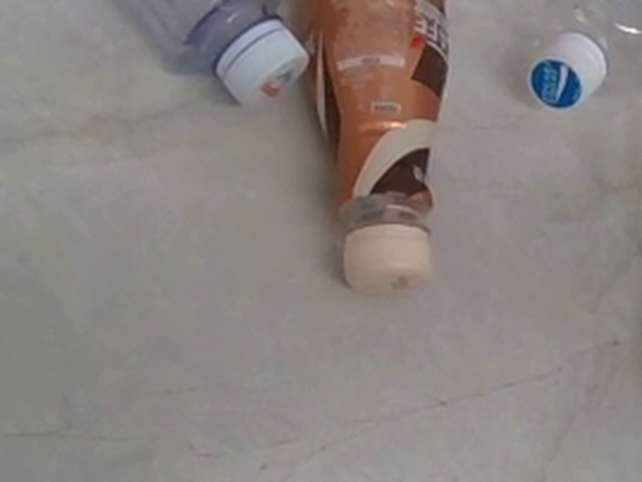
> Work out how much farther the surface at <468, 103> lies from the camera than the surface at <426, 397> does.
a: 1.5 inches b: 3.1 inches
b
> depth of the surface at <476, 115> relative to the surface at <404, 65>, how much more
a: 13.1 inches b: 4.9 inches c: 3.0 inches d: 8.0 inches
c
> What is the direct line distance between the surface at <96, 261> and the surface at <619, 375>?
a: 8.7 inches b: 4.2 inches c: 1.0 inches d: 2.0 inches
a
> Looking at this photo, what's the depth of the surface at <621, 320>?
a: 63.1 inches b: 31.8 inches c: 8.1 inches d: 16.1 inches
d
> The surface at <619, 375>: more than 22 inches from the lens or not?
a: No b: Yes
a
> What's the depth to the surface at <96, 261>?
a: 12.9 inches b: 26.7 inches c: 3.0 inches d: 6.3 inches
a
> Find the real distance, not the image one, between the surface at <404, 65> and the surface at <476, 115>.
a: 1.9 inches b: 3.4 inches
b
